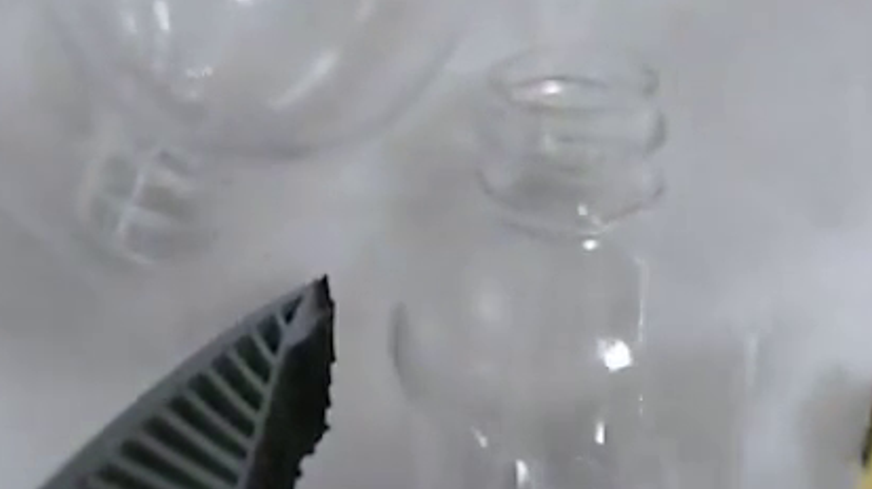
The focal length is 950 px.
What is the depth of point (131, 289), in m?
0.128
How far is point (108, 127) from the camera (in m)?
0.116
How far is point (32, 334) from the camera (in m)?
0.133
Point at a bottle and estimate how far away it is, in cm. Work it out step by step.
Pixel: (517, 313)
Opposite edges: (393, 351), (639, 368)
Size in the image = √((639 - 393)² + (368 - 351)²) = 247 px
Physical size ≈ 3.4 cm
Depth = focal length · physical size / size in the image = 950 · 3.4 / 247 = 13.1 cm
